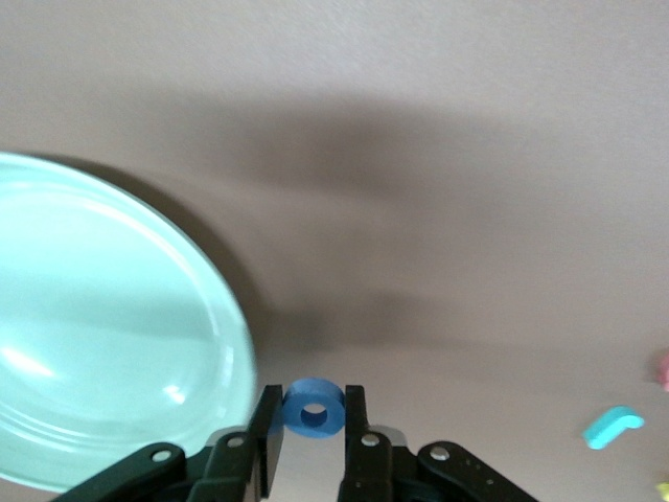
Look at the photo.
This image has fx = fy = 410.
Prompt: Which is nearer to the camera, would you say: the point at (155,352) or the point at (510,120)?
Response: point at (510,120)

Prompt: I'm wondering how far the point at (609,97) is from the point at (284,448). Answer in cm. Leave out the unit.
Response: 25.7

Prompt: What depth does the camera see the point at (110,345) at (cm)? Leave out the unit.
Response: 21.8

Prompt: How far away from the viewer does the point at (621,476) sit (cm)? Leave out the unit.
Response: 26.7

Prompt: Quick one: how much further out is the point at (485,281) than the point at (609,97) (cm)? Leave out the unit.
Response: 3.7

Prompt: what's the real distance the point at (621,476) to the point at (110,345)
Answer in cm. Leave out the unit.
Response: 33.0

